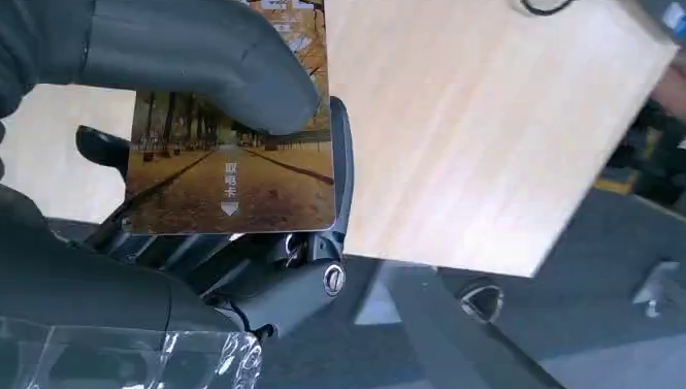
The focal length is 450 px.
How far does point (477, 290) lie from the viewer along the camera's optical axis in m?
1.886

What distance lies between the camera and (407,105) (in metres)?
0.325

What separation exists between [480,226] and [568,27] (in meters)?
0.184

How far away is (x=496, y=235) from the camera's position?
17.56 inches

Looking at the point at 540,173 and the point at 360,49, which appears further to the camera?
the point at 540,173

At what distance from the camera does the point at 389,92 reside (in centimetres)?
31.2

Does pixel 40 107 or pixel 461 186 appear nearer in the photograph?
pixel 40 107

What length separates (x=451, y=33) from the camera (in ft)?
1.044

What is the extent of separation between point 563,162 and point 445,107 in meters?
0.179

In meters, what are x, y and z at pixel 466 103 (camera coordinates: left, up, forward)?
(-0.095, 0.071, 0.354)

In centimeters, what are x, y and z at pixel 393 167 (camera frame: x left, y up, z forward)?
(-3.7, 2.0, 34.2)

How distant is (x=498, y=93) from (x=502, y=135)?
41 millimetres

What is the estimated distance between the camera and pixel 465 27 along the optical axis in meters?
0.322

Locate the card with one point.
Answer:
(230, 163)

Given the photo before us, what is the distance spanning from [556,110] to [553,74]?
0.121 ft

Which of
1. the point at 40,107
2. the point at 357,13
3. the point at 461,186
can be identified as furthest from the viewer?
the point at 461,186

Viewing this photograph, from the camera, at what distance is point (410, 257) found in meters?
0.396

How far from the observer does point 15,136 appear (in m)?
0.201
